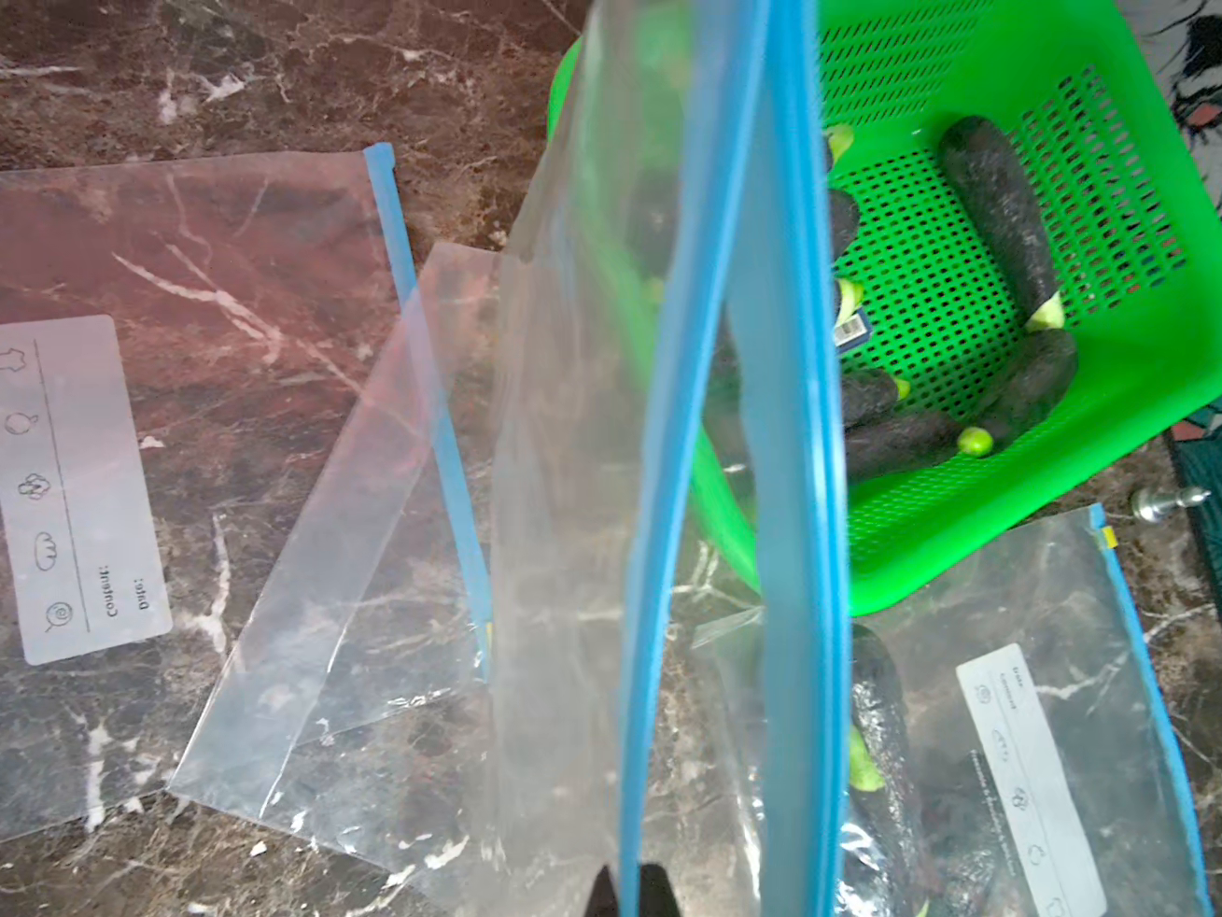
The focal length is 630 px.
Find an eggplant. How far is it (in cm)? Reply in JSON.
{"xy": [980, 165], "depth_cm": 41.1}
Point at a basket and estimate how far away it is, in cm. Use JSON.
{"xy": [1036, 63], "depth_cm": 39.4}
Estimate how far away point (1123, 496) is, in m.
0.452
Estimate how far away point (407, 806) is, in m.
0.290
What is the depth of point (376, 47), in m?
0.340
